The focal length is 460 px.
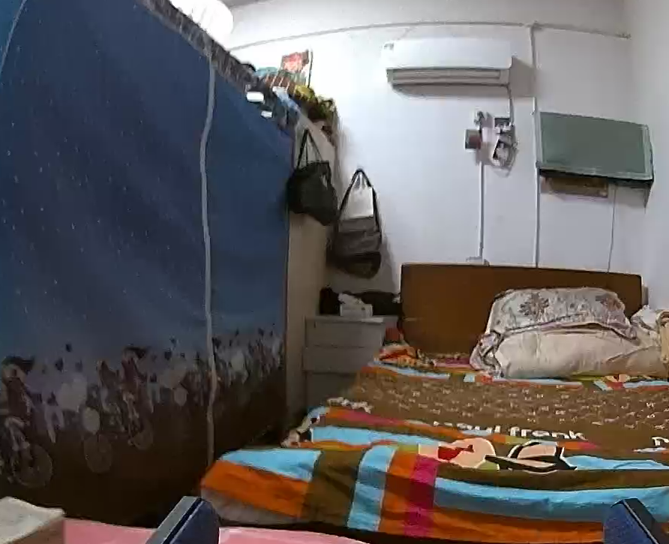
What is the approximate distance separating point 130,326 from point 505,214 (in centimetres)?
217.7

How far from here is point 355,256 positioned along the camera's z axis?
2.71m

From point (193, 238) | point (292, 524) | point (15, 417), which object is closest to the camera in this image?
point (292, 524)

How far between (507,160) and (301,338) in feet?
5.21

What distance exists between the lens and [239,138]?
5.313ft

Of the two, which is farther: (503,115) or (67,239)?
(503,115)

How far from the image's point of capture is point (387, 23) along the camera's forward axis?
288.9 centimetres

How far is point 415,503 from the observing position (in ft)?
2.01

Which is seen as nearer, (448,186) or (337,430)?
(337,430)

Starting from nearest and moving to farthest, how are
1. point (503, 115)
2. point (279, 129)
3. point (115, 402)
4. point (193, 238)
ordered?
point (115, 402)
point (193, 238)
point (279, 129)
point (503, 115)

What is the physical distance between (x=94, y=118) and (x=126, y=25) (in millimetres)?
289

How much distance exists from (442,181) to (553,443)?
2043mm

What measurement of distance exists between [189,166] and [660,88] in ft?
8.08

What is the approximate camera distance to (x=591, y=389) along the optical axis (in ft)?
5.02

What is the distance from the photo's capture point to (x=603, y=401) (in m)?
1.31

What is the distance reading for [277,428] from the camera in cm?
192.3

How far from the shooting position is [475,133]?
104.24 inches

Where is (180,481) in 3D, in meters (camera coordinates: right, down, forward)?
(-0.453, 0.560, 1.152)

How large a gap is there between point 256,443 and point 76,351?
0.98 meters

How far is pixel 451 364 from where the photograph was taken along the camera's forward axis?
2.20 meters

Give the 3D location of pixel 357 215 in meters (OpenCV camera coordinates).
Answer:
(0.131, -0.338, 2.758)

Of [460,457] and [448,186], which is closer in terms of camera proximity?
[460,457]

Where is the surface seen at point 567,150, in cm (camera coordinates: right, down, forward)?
(132.0, -77.5, 241.5)
